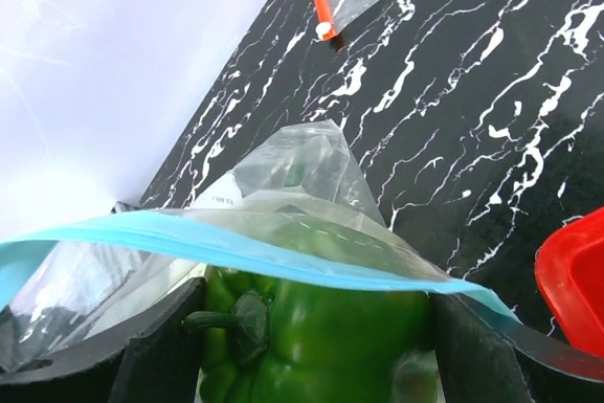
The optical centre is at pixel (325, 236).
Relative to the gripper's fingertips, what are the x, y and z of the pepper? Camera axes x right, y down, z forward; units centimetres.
0.0, 1.7, -4.1
